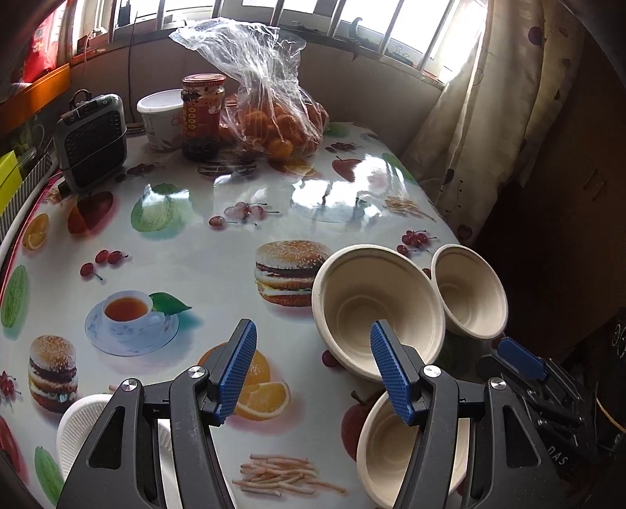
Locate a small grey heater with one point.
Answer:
(91,141)

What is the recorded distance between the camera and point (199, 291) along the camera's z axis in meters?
0.215

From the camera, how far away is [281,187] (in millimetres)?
332

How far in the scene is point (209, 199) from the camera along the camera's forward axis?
0.936 ft

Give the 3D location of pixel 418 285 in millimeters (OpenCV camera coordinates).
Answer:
(109, 23, 229)

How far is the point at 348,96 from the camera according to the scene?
51.2 cm

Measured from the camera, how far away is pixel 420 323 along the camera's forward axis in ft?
0.715

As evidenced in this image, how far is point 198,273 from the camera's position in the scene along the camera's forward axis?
225mm

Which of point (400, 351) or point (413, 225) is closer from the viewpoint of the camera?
point (400, 351)

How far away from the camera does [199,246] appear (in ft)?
0.796

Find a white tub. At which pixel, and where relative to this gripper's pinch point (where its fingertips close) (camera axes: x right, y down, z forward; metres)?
(160, 117), offset (-0.236, -0.262, 0.140)

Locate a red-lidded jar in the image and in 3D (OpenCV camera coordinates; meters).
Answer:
(201, 117), at (-0.157, -0.207, 0.272)

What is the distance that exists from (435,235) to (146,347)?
41.0 centimetres

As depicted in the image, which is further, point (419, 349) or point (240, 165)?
point (240, 165)

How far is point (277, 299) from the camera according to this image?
0.232 metres

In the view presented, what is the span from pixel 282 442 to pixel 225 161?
374 millimetres

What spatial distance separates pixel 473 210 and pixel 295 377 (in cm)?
54.9

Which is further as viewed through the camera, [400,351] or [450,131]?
[450,131]

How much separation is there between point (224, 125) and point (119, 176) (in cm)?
19.5

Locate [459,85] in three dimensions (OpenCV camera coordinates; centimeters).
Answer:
(40.2, -48.1, 42.2)
